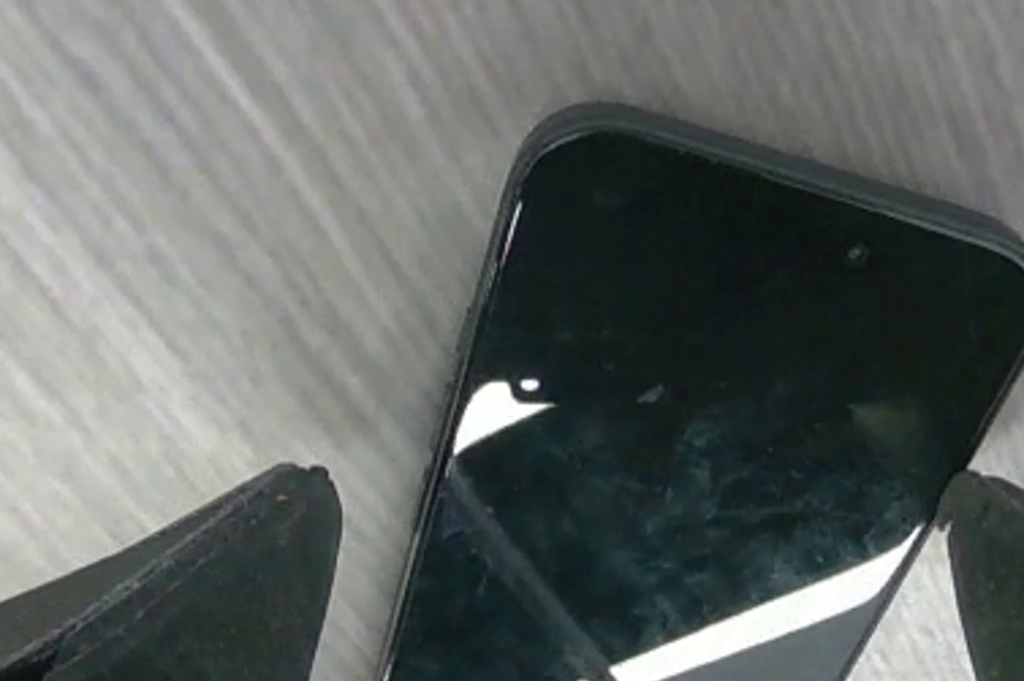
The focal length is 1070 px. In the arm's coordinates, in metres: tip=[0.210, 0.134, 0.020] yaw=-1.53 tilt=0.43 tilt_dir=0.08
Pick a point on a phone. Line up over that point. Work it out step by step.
Phone: pixel (737, 359)
Spot straight below the gripper: (641, 495)
Offset right in the picture ≈ 0.012 m
Offset up in the picture ≈ 0.022 m
Picture right, in the arm's axes = (cos(yaw), sin(yaw)) = (cos(-1.53), sin(-1.53)) = (0.041, -0.999)
Picture up, in the arm's axes = (-sin(yaw), cos(yaw)) = (0.999, 0.041)
Move = offset right × picture right + offset up × picture up = 0.012 × (0.041, -0.999) + 0.022 × (0.999, 0.041) = (0.022, -0.011) m
New position = tip + move = (0.210, 0.134) + (0.022, -0.011) = (0.232, 0.123) m
Distance to move = √(0.022² + (-0.011)²) = 0.025 m
Lined up before the move (within 0.02 m)? 0.025 ≥ 0.02, so no
